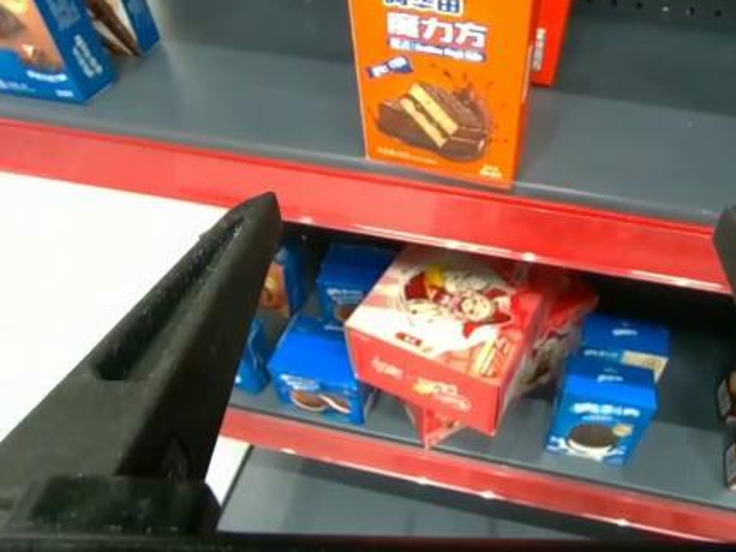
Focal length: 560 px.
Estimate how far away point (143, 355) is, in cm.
8.6
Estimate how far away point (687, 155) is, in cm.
39.5
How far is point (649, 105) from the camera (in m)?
0.443
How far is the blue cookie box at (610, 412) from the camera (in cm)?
59.0
